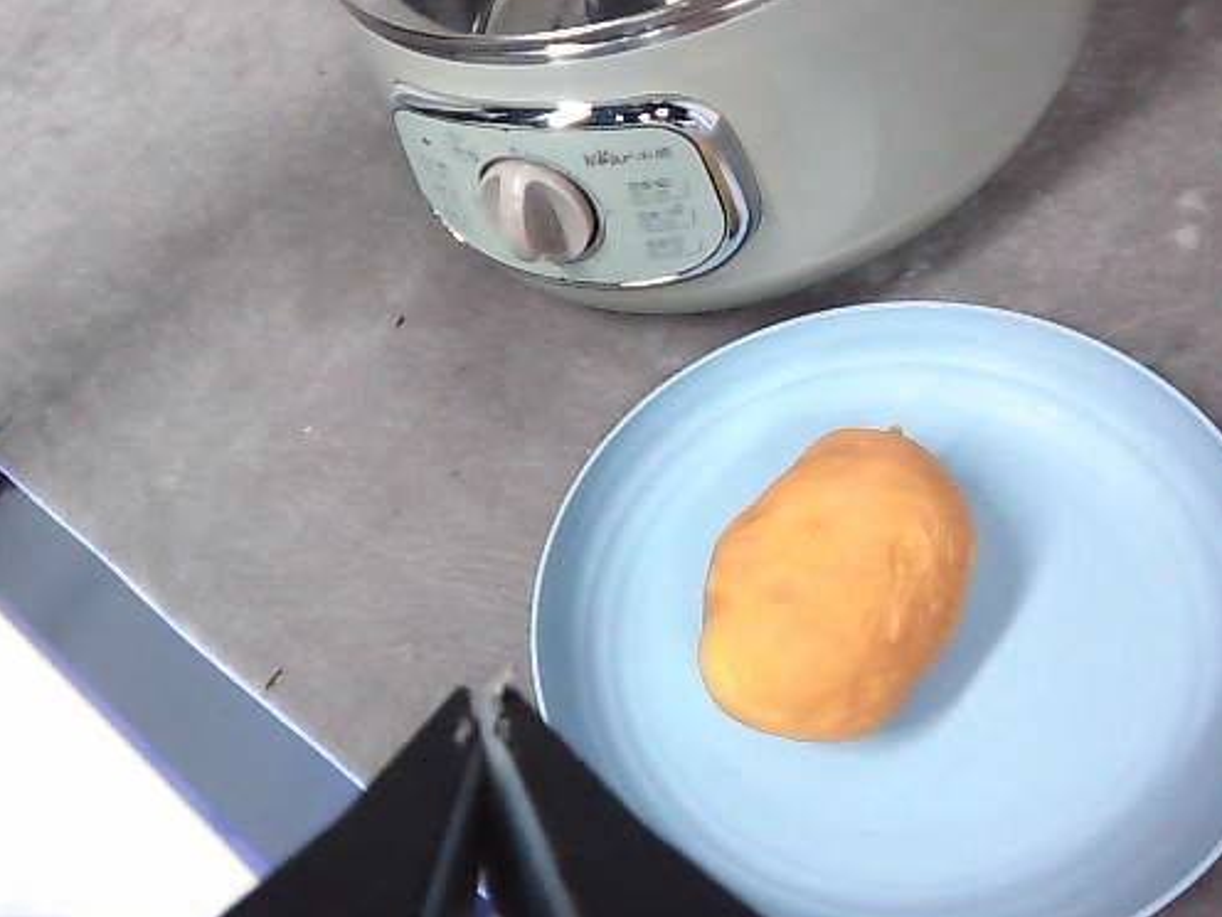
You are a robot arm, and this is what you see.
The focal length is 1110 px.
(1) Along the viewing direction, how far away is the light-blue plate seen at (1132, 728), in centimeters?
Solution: 29.2
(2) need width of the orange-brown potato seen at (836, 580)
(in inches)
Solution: 2.5
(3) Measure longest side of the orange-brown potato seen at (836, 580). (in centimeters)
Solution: 8.9
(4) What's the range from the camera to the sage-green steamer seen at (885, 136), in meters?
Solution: 0.322
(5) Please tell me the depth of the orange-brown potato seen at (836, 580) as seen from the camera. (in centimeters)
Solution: 28.2
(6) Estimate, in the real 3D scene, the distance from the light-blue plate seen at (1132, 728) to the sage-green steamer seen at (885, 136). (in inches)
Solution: 6.9
